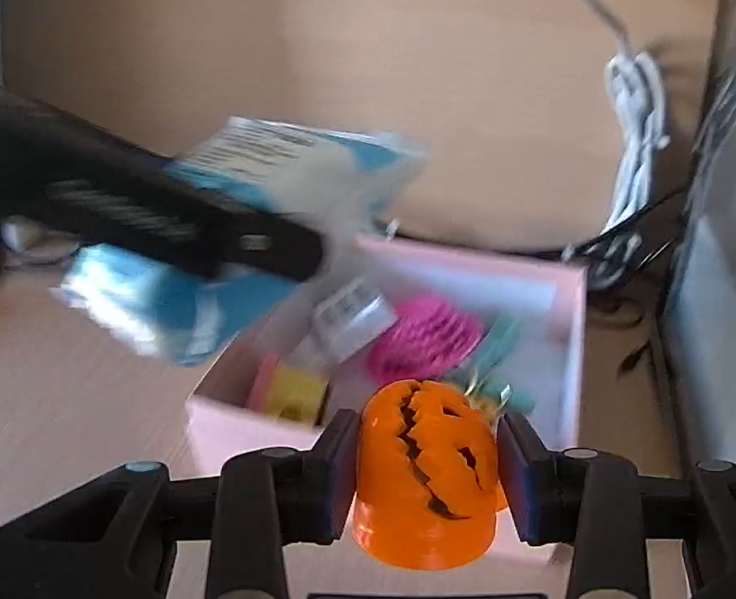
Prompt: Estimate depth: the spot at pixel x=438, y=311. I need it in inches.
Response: Around 15.9 in.

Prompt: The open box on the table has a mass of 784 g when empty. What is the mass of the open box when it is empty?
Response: 784 g

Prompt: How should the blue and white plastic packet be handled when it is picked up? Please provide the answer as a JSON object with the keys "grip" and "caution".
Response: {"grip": "Hold it gently but securely by its body or an edge.", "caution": "Avoid squeezing or pulling hard, as the thin plastic may tear."}

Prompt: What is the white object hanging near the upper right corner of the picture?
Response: It is a bundled white cable.

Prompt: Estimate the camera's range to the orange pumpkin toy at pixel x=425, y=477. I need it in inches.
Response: 4.7 in, roughly.

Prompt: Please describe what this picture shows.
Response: The picture shows a black gripper holding an orange jack-o'-lantern item in front of an open box of assorted small objects, while another black arm appears at the left beside a blue and white packet.

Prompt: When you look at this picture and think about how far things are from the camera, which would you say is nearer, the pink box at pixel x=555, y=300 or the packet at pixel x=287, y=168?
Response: That would be the packet.

